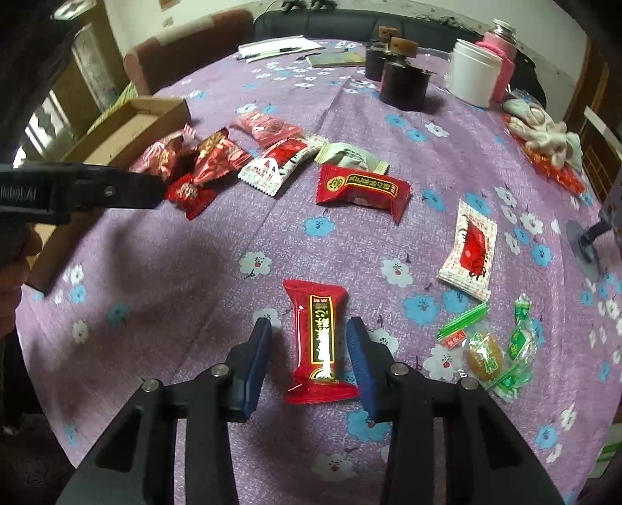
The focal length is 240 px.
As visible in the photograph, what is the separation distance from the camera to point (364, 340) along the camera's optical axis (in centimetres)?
9.6

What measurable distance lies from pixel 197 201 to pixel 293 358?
0.444 feet

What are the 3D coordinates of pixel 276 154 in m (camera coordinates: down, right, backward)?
(-0.085, -0.026, -0.175)

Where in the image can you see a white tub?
(474, 70)

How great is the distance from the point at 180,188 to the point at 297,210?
10.0 cm

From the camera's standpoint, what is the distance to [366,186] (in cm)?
15.0

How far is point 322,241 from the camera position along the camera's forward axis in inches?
6.01

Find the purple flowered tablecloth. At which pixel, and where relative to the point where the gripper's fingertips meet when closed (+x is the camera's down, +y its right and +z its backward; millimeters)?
[272, 241], offset (-50, -25, -25)

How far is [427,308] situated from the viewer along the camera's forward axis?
127 mm

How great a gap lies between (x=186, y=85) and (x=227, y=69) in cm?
9.4

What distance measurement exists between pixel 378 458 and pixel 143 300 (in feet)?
0.58

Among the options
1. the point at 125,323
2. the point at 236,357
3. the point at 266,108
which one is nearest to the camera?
the point at 236,357

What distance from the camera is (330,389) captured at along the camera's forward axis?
0.10m

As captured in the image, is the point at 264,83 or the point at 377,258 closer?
the point at 377,258

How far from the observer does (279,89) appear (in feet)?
0.88

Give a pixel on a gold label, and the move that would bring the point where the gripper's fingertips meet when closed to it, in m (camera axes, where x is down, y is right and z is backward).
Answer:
(320, 342), offset (0.001, 0.004, 0.022)

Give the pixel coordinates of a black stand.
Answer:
(591, 237)

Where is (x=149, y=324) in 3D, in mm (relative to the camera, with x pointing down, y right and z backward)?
(42, -107, -130)

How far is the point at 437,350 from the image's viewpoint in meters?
0.12

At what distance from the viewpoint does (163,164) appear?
0.578 feet

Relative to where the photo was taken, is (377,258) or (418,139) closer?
(377,258)
